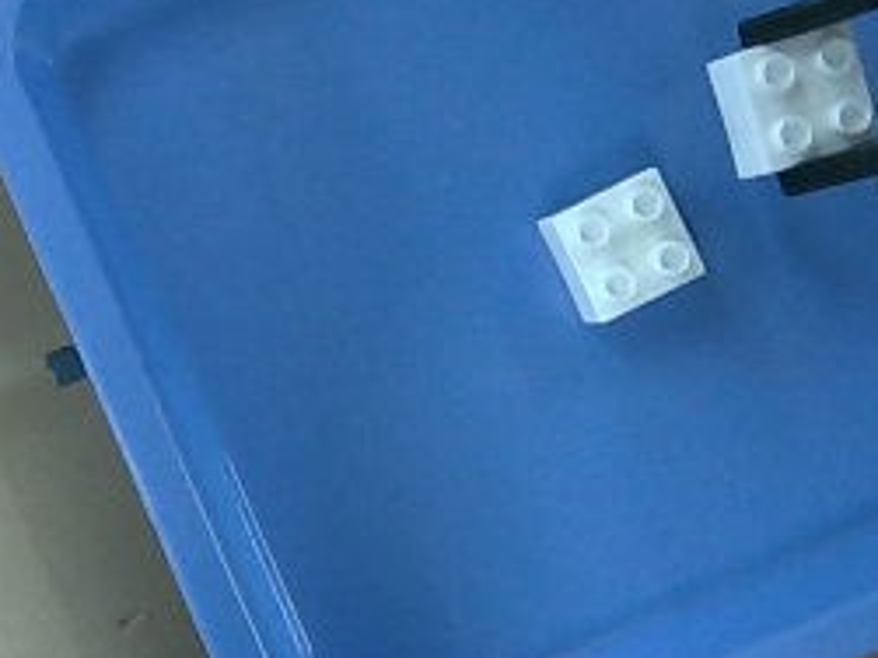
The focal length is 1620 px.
[request] Do you know how wide the block @ (620, 243) is? Reply in plain English.
[reply] The block @ (620, 243): about 36 mm.
[request] How far does the block @ (620, 243) lie from the point of view of this shot? Reply in plain English.
[reply] 443 mm, roughly.
